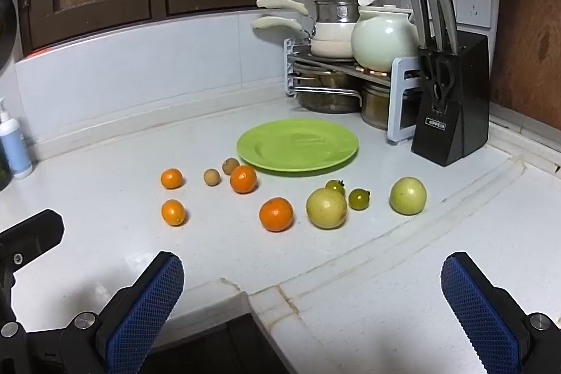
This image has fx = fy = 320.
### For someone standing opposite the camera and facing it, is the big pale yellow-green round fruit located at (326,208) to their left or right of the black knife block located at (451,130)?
right

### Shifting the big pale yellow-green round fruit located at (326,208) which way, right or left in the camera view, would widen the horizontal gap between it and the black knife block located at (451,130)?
left

